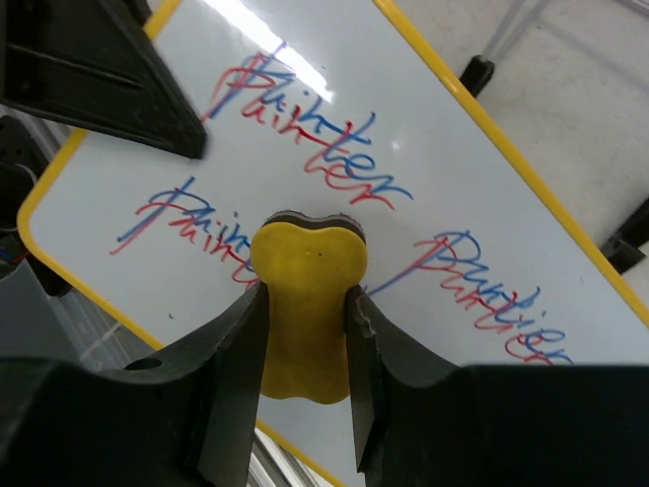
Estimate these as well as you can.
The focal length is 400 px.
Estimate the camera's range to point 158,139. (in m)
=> 0.176 m
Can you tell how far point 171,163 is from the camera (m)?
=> 0.189 m
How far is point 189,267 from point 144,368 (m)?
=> 0.144 m
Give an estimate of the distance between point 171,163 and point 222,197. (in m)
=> 0.029 m
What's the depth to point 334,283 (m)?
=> 0.135 m
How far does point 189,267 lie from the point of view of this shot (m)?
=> 0.209 m
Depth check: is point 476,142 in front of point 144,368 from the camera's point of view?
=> nope
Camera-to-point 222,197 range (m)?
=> 0.192 m
